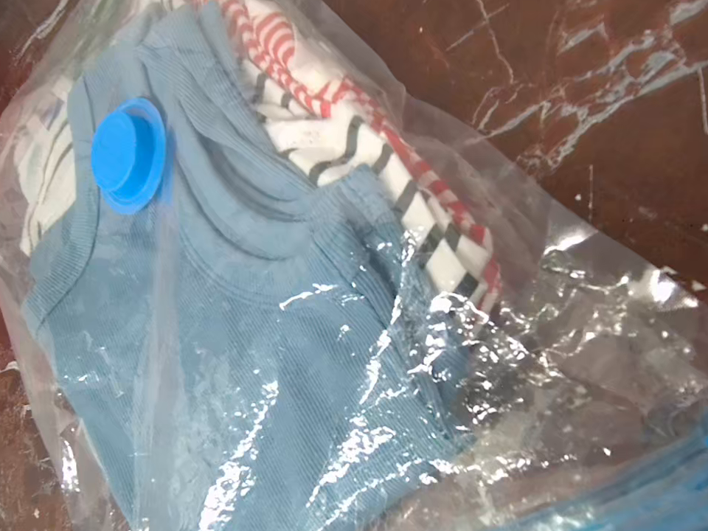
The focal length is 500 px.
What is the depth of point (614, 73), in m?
0.181
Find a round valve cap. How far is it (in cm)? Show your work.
Pixel: (128, 156)
Edge pixels: (127, 98), (133, 215)
Size in the image = √((133 − 127)² + (215 − 98)²) = 117 px
Physical size ≈ 5.6 cm
Distance = focal length × physical size / size in the image = 500 × 5.6 / 117 = 23.9 cm
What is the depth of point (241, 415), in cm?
19.8
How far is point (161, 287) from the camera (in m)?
0.229
